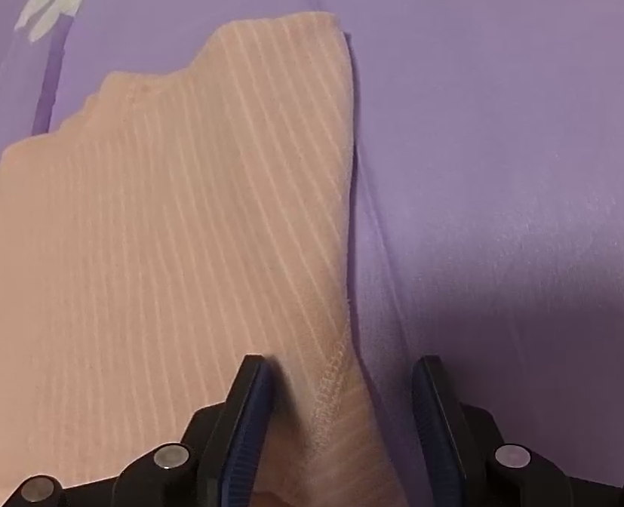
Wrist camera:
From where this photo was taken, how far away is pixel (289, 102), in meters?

0.145 m

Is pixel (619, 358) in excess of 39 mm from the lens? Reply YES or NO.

YES

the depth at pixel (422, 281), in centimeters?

12.0 cm

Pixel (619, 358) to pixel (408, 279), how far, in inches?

2.3 in

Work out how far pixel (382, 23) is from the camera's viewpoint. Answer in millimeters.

162 mm

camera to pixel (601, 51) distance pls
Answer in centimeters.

12.1 cm

